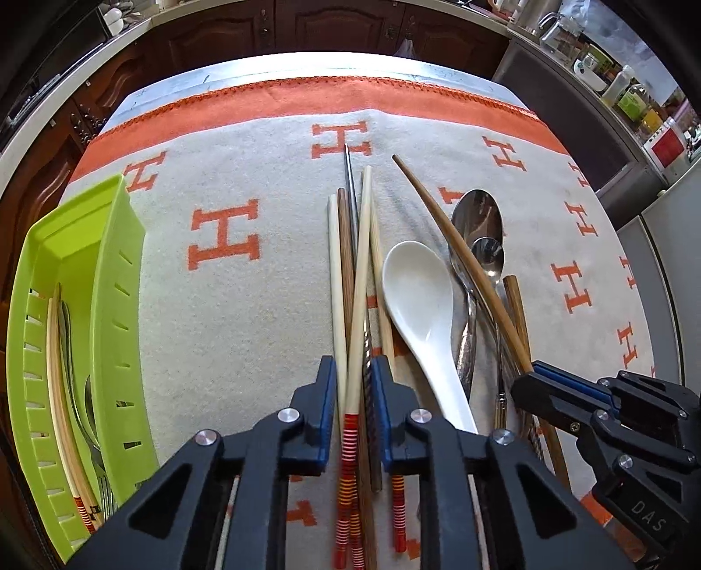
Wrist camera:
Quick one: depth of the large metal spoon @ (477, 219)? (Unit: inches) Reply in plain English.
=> Somewhere near 5.9 inches.
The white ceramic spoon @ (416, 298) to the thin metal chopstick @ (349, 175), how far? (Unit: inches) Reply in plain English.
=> Straight line: 3.8 inches.
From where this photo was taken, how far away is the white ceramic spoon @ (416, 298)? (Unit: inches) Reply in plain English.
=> 5.5 inches, roughly.
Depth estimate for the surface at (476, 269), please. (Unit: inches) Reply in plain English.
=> The depth is 5.0 inches.
